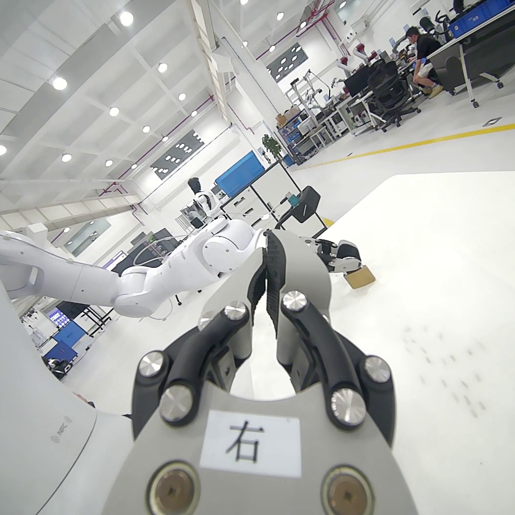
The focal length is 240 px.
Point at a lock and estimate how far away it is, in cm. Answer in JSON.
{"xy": [361, 278], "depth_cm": 41.5}
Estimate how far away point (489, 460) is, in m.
0.165
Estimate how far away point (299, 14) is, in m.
5.257
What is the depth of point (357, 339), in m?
0.346
